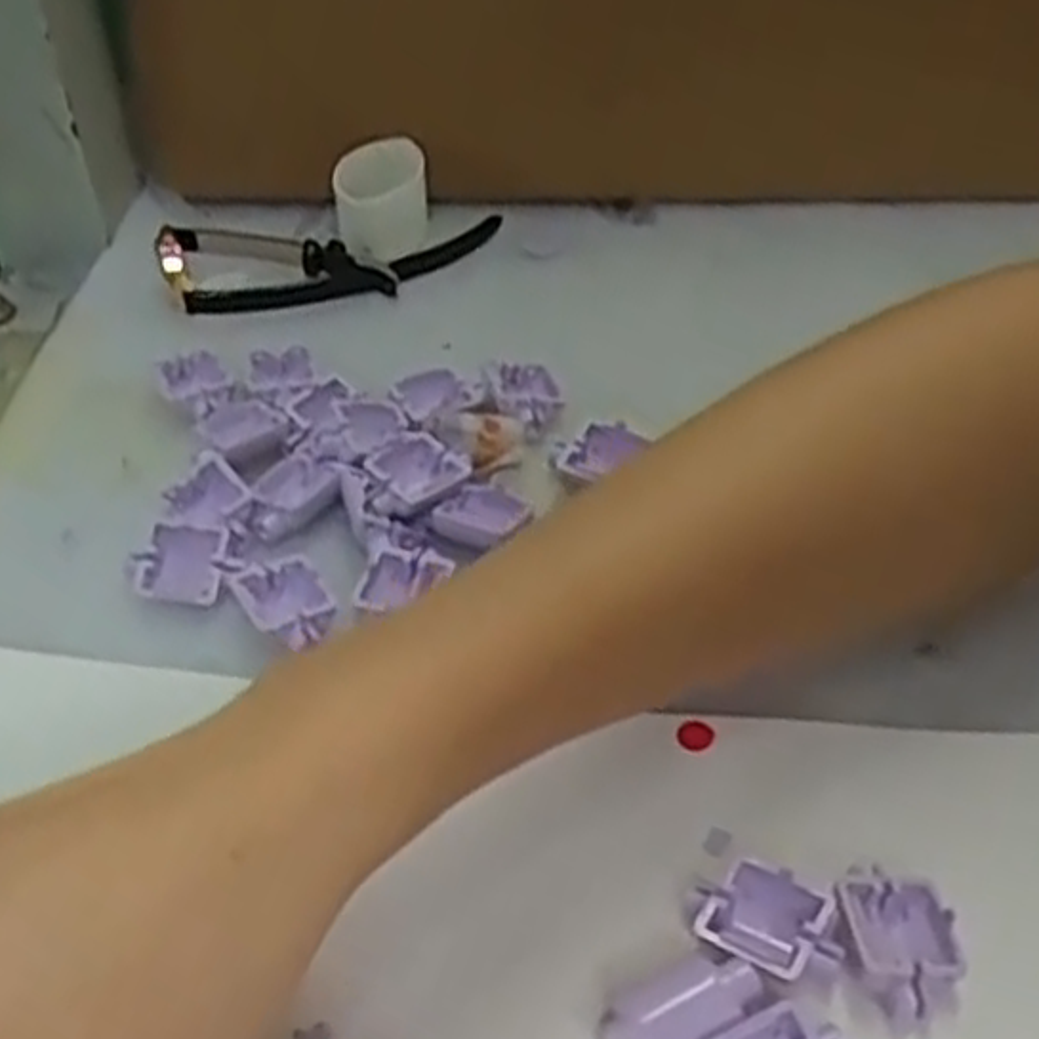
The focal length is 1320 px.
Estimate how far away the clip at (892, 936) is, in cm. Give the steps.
Edge pixels: (876, 868), (919, 1021)
Actual span parallel to the image plane ≈ 2.9 cm
Span in the image = √((919 − 876)² + (1021 − 868)²) = 159 px
Depth = focal length × actual span ÷ span in the image = 1320 × 2.9 ÷ 159 = 24.1 cm
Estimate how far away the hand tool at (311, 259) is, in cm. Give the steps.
Edge pixels: (154, 244), (496, 233)
Actual span parallel to the image plane ≈ 10.4 cm
Span in the image = √((496 − 154)² + (244 − 233)²) = 342 px
Depth = focal length × actual span ÷ span in the image = 1320 × 10.4 ÷ 342 = 40.1 cm
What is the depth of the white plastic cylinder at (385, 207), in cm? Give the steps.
Edge pixels: (383, 137), (383, 264)
Actual span parallel to the image plane ≈ 3.9 cm
Span in the image = 264 − 137 = 127 px
Depth = focal length × actual span ÷ span in the image = 1320 × 3.9 ÷ 127 = 40.5 cm
